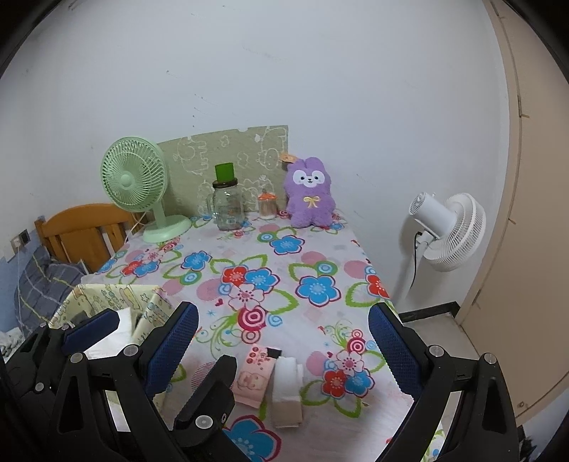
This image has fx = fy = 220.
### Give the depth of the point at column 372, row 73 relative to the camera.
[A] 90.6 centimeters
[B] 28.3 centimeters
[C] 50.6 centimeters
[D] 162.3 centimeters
[C] 50.6 centimeters

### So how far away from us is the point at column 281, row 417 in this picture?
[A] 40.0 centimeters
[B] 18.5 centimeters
[B] 18.5 centimeters

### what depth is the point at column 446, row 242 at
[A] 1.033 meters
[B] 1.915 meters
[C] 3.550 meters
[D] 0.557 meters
[D] 0.557 meters

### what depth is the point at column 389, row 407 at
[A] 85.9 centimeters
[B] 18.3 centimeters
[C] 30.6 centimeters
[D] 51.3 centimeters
[B] 18.3 centimeters

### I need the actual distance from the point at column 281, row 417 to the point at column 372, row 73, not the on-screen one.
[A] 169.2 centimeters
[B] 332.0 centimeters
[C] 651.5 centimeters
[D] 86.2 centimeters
[D] 86.2 centimeters

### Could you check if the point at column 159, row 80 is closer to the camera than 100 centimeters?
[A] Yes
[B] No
[A] Yes

